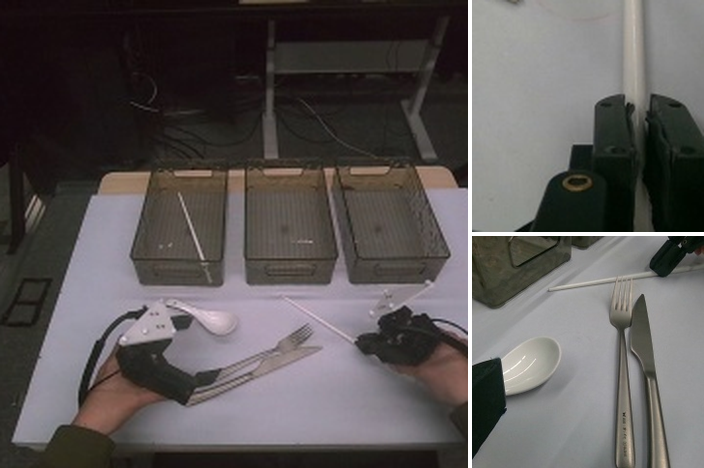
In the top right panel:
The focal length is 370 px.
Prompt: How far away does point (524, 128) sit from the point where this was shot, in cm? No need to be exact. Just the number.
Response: 11

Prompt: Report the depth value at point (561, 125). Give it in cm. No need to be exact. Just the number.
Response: 11

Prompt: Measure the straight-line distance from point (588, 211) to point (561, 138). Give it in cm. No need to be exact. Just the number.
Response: 5

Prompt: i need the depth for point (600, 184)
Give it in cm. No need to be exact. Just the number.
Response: 7

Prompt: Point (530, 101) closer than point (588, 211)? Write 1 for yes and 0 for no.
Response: 0

